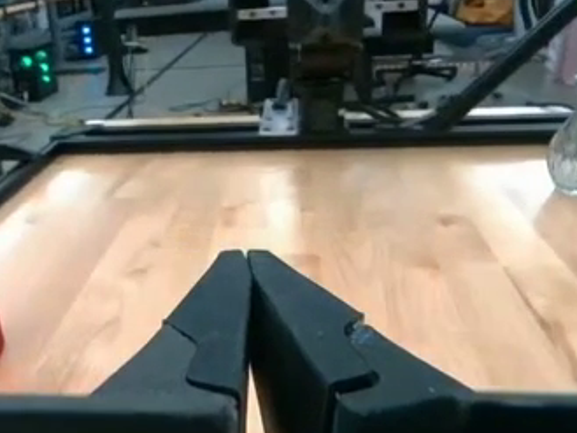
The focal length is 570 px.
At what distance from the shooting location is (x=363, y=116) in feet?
2.608

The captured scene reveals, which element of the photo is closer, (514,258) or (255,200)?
(514,258)

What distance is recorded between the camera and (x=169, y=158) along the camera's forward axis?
0.733 meters

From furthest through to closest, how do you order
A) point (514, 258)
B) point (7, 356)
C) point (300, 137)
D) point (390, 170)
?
point (300, 137) > point (390, 170) > point (514, 258) > point (7, 356)

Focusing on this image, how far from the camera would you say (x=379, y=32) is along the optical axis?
1.871 feet

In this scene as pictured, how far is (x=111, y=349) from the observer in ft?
1.229

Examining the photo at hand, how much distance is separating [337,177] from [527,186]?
0.190m

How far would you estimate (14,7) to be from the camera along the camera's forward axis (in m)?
4.452

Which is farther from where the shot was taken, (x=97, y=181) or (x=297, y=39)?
(x=97, y=181)

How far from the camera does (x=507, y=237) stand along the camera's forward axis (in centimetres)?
52.4

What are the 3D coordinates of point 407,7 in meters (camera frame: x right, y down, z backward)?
(0.112, -0.200, -0.558)

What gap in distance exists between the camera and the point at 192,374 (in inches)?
2.44

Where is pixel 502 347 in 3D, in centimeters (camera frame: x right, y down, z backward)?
(13.1, 8.2, -38.5)

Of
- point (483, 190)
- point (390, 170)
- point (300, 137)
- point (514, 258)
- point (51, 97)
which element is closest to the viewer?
point (514, 258)

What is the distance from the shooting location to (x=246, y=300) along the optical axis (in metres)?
0.083

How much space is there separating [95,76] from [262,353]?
19.046 feet

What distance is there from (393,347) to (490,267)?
430 millimetres

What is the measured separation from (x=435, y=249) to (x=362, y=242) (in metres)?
0.060

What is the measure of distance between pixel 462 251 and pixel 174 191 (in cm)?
30.4

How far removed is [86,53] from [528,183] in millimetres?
5426

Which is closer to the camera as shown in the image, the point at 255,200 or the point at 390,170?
the point at 255,200

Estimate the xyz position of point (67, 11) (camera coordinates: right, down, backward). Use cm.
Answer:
(-212.6, -198.5, -513.2)

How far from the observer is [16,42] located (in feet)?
15.170
